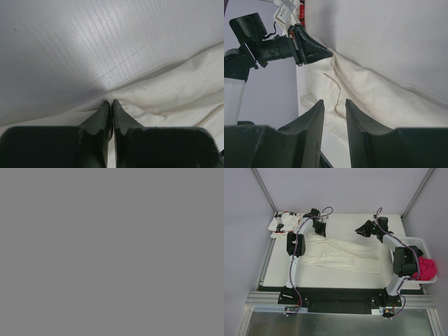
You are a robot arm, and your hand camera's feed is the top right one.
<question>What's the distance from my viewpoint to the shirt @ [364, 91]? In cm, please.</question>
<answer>31.5 centimeters</answer>
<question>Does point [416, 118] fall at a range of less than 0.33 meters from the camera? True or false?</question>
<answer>True</answer>
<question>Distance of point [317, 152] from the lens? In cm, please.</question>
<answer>9.2 centimeters</answer>
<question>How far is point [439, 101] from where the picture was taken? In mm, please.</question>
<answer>192 millimeters</answer>
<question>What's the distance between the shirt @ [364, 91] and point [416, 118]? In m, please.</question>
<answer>0.123 meters</answer>
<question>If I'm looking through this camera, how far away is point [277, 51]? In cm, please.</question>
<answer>34.6 centimeters</answer>
